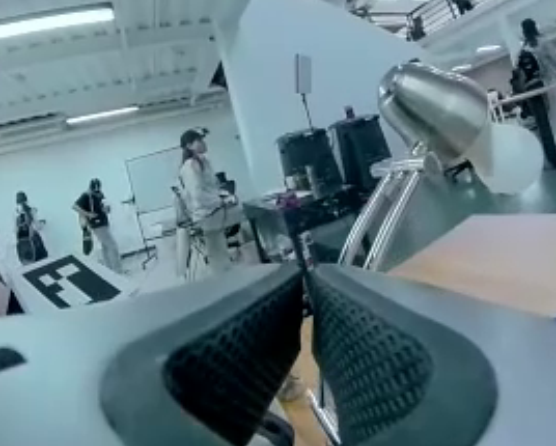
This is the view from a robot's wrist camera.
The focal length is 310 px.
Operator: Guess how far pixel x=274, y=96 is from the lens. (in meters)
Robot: 3.224 meters
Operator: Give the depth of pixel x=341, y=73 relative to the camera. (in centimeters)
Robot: 346.1 centimeters
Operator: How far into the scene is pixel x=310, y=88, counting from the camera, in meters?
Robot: 3.185 meters
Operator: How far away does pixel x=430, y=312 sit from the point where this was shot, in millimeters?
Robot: 81 millimeters
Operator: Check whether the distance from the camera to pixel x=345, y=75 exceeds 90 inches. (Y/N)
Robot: Y
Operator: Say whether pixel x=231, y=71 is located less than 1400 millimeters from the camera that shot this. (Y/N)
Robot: N
